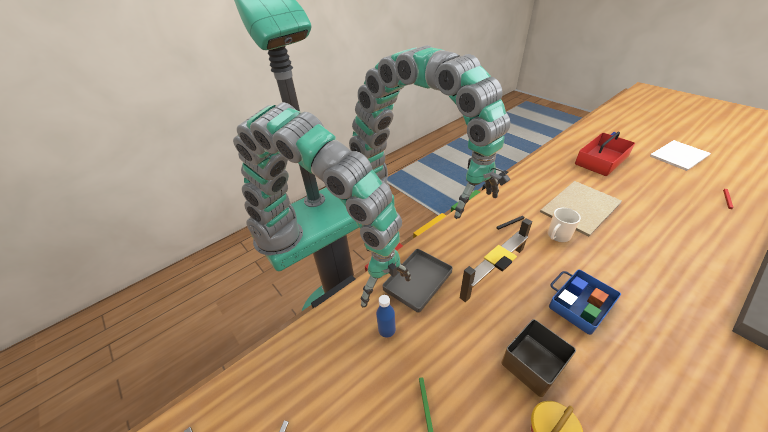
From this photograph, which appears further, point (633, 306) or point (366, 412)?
point (633, 306)

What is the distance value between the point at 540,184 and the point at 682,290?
66.7cm

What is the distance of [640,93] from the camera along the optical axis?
7.440ft

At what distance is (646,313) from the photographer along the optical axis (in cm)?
106.0

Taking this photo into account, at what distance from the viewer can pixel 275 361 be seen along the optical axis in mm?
1010

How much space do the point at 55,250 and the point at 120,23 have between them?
1287mm

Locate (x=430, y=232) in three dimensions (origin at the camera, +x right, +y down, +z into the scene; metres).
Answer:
(0.193, 0.069, 1.384)

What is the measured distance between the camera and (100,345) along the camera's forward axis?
1.918 m

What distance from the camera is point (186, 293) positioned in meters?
2.162

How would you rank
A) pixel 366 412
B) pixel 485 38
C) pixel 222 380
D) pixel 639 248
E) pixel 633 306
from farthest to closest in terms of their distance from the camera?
pixel 485 38 > pixel 639 248 > pixel 633 306 > pixel 222 380 > pixel 366 412

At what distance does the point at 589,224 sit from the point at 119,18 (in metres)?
2.326

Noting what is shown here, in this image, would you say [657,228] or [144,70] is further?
[144,70]

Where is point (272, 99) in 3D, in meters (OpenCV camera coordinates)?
(-0.760, -0.795, 2.268)

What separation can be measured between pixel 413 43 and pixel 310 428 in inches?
112.80

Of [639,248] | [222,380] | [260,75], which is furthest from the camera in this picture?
[260,75]

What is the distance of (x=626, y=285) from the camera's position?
114.1 centimetres

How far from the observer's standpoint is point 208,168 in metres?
2.208

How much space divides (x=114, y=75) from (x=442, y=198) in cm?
219.2

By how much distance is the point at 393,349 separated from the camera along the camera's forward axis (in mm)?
1017

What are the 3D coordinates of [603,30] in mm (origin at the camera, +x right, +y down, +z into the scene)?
(2197, -1857, 3329)

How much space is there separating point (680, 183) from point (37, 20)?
2.935 m

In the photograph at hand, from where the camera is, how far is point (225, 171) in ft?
7.527
